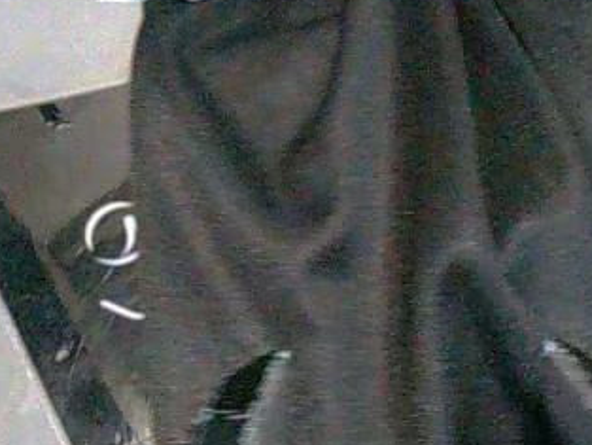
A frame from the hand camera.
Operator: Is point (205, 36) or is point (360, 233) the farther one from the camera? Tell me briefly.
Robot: Point (205, 36) is the more distant one.
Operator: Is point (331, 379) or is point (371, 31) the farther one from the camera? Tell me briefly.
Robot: Point (371, 31) is the more distant one.
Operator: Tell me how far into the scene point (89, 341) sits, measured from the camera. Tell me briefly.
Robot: Roughly 5 in.
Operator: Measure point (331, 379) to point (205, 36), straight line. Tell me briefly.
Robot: roughly 3 in
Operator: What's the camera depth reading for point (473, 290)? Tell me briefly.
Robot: Its depth is about 4 in.
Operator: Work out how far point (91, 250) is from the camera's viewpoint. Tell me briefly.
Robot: Its depth is about 5 in.
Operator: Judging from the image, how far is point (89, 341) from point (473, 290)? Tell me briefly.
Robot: Around 2 in, point to point.
